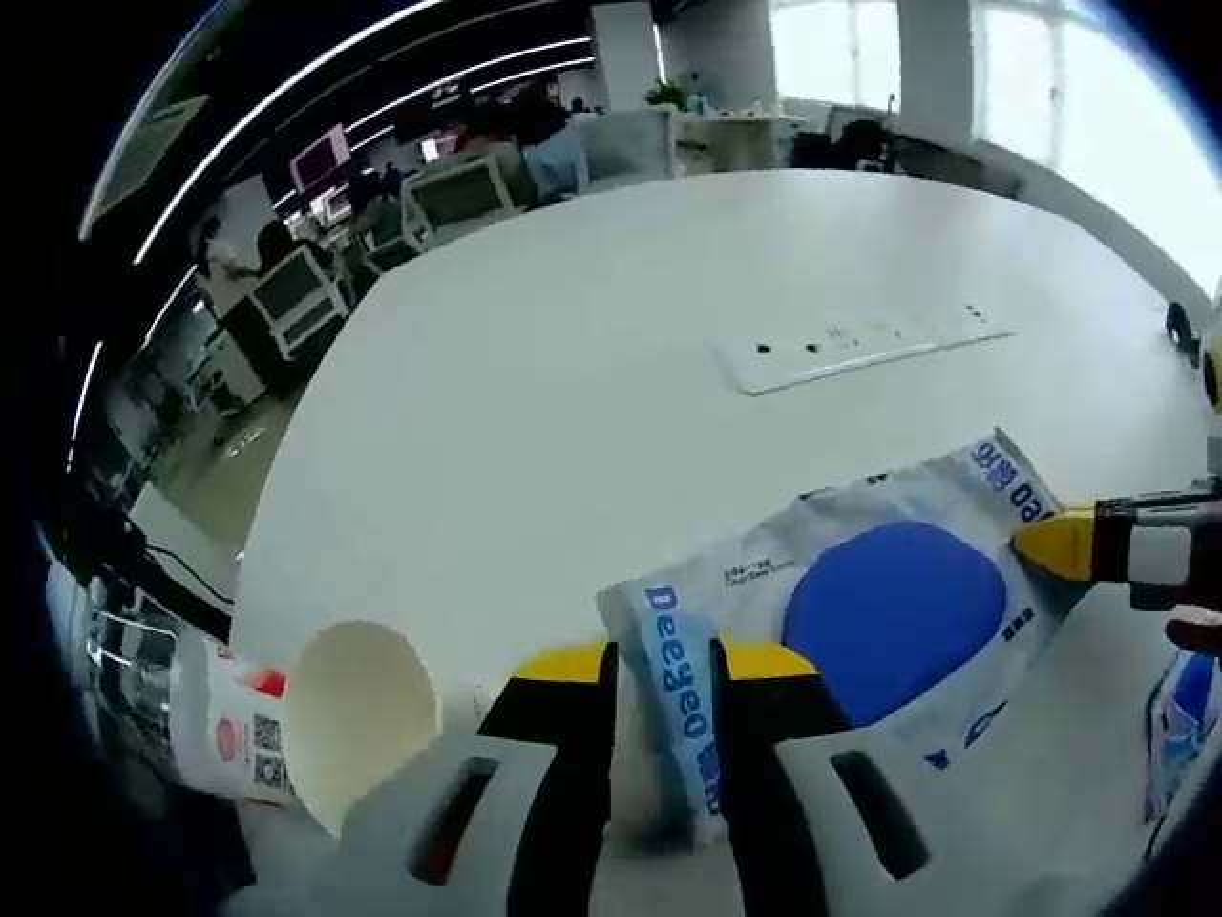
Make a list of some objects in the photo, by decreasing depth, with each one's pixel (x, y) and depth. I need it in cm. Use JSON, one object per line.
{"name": "white office chair", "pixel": [388, 245], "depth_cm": 174.4}
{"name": "white office chair", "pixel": [455, 201], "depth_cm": 131.2}
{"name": "white office chair", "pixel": [619, 149], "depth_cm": 128.1}
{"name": "white power strip", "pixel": [770, 362], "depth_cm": 24.7}

